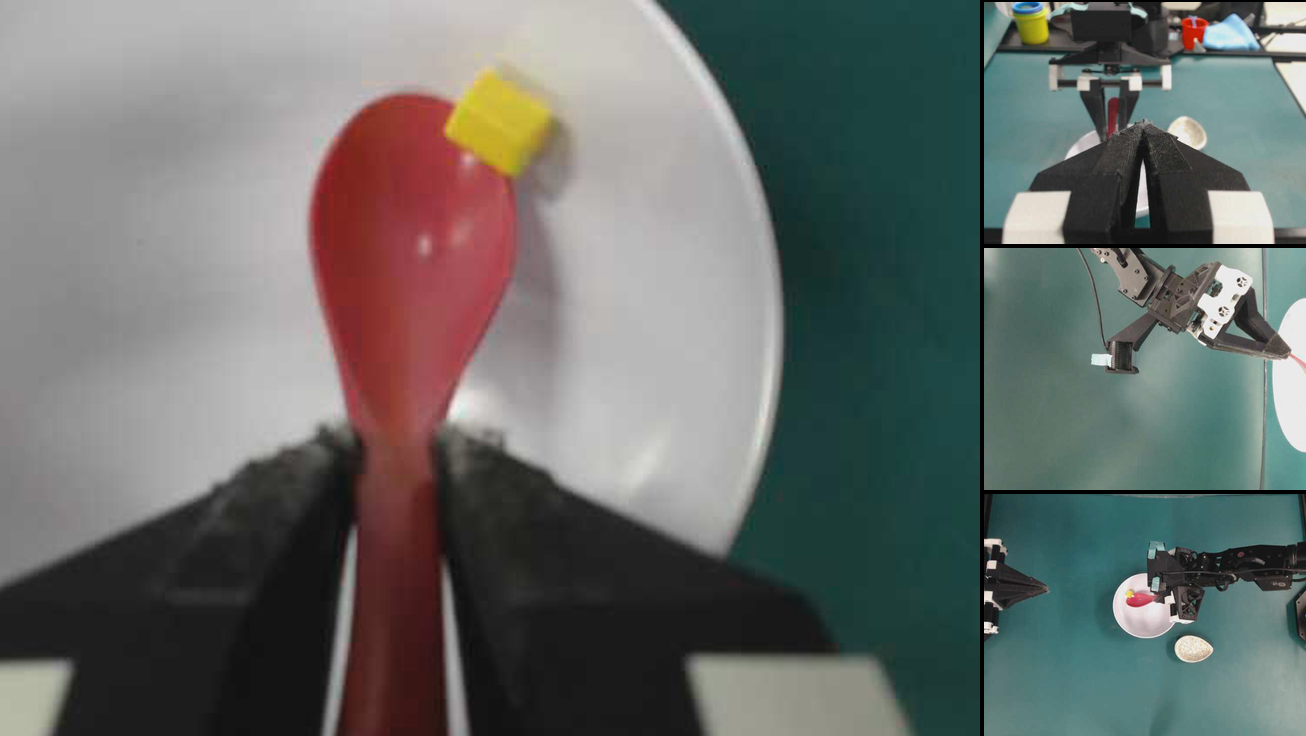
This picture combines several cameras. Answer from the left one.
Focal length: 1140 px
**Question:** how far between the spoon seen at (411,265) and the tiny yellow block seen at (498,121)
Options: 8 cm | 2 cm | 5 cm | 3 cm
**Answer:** 3 cm

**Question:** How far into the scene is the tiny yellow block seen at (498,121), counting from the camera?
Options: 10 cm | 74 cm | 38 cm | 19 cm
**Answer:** 19 cm

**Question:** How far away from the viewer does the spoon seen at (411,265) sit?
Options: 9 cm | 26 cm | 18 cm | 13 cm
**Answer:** 18 cm

